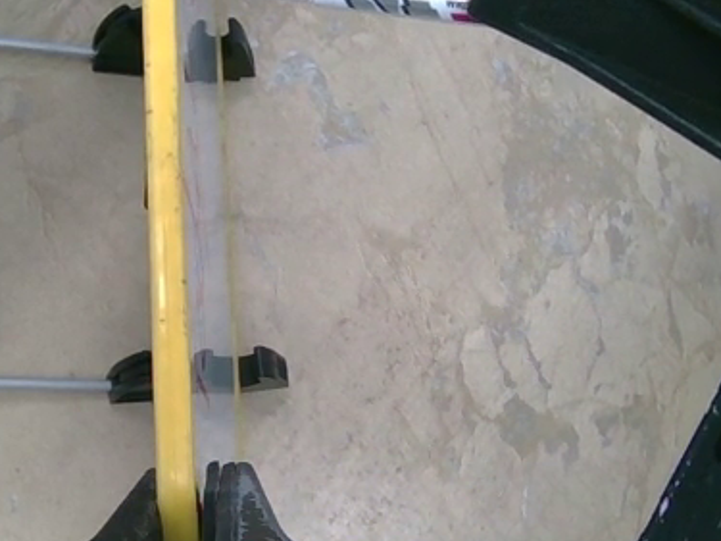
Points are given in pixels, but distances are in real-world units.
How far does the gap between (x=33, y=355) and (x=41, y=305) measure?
0.070ft

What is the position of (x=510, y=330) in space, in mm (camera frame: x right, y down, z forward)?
(73, 30, 424)

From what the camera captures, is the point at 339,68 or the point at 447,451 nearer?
the point at 447,451

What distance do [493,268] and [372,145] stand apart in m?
0.087

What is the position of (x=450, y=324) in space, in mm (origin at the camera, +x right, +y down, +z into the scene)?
(42, 27, 408)

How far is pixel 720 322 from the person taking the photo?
0.490 meters

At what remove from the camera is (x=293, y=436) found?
35.3cm

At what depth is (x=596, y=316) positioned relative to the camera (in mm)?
451

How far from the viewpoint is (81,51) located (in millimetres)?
363

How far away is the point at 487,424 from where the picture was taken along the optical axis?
0.400 meters

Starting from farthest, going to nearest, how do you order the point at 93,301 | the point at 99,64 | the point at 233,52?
the point at 233,52 → the point at 99,64 → the point at 93,301

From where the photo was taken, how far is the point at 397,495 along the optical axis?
36.6 centimetres

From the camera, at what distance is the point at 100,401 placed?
321mm

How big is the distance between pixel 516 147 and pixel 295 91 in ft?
0.419

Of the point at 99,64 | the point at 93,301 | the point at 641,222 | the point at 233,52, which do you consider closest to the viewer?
the point at 93,301

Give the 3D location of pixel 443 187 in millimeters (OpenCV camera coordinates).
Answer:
(40, -41, 433)

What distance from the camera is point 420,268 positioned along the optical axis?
0.411 metres

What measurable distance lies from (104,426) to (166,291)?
21.5 cm

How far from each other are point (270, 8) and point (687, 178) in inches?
10.39

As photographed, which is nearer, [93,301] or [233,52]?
[93,301]

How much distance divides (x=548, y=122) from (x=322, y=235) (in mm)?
162

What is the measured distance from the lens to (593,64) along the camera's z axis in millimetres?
216

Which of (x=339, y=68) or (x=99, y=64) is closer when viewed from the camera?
(x=99, y=64)
